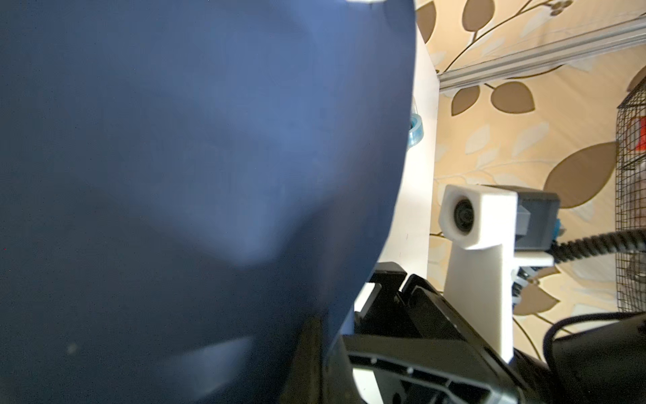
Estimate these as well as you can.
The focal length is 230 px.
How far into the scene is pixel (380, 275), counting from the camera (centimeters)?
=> Roughly 18.0 centimeters.
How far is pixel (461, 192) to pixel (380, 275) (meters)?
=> Roughly 0.085 meters.
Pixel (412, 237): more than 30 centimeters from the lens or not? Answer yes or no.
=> Yes.
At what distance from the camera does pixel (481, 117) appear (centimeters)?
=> Roughly 58.6 centimeters.
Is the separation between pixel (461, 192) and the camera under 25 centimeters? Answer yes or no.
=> Yes.
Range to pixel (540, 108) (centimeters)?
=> Roughly 51.6 centimeters.
